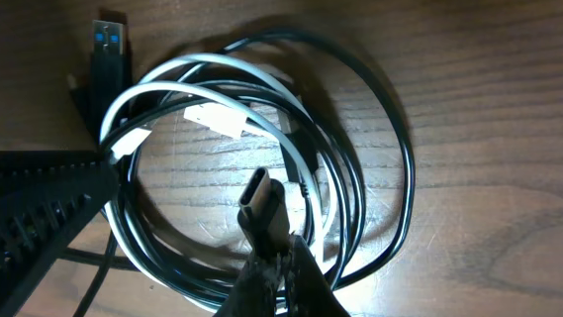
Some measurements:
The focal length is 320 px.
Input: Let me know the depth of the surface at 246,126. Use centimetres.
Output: It's roughly 14 cm from the lens.
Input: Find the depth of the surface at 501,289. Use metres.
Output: Somewhere near 0.15 m.
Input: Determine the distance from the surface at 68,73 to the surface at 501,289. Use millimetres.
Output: Straight line: 226 mm.
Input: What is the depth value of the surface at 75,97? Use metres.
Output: 0.15 m or so.
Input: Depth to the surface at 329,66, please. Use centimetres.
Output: It's roughly 13 cm from the lens.
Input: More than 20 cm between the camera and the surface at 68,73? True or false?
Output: false
